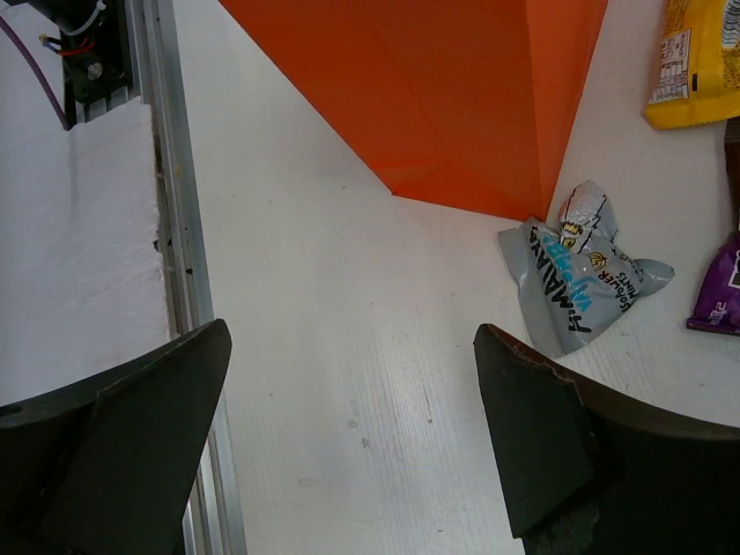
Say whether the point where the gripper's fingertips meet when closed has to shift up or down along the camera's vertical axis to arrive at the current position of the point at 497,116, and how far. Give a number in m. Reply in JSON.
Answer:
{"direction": "up", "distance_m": 0.087}

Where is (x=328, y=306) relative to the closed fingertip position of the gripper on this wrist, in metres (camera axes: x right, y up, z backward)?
(-0.025, 0.000, -0.189)

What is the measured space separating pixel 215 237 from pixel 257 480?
0.652 feet

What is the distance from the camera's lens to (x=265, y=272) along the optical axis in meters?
0.36

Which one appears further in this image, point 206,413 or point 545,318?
point 545,318

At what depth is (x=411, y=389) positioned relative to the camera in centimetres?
30.7

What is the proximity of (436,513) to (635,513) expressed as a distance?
251 millimetres

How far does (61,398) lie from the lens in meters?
0.08

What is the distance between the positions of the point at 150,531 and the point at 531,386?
8.9cm

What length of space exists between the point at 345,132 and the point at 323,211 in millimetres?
112

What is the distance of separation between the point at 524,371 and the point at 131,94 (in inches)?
19.78

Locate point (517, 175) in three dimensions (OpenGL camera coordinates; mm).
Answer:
(78, 58, -239)

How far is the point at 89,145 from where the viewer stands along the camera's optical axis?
0.47 metres

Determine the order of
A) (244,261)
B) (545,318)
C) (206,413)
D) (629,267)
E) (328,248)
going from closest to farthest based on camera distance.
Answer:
1. (206,413)
2. (629,267)
3. (545,318)
4. (328,248)
5. (244,261)

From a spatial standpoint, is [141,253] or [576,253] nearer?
[576,253]

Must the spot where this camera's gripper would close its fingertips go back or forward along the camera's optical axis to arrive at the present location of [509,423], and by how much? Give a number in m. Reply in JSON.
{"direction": "back", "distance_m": 0.035}

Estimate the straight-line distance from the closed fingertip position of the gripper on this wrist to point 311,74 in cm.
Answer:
12.1

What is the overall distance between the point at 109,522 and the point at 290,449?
10.09 inches

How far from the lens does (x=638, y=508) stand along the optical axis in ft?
0.20

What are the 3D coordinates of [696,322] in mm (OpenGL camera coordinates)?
(185, -21, -254)

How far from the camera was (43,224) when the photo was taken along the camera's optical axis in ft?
1.54

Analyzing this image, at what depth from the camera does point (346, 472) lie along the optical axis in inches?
12.23

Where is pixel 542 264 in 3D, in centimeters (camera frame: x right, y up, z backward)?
(10.6, 1.2, -27.9)

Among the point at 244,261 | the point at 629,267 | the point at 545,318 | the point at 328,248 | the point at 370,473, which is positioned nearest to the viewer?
the point at 629,267

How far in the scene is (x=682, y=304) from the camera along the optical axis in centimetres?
26.4

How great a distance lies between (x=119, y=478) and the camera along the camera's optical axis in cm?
8.5

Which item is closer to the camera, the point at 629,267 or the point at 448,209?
the point at 629,267
